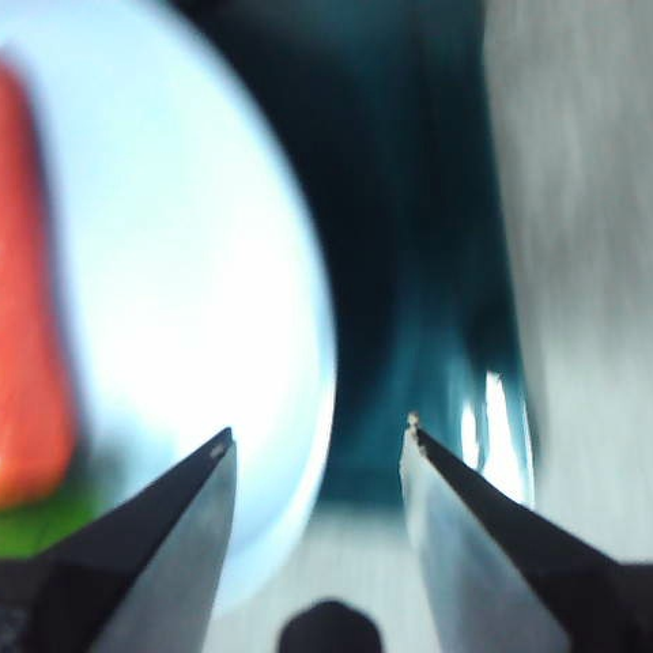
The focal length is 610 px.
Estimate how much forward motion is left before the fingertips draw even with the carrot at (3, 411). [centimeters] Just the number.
6.3
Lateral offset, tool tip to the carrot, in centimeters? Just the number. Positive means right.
-9.8
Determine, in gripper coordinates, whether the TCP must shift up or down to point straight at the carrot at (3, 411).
down
